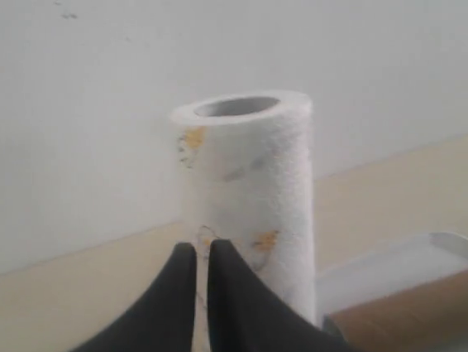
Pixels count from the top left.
* **the roll at 253,200 depth along approach from the fingertips:** 96 millimeters
* **lateral move to align with the roll at 253,200:** right 26 millimeters
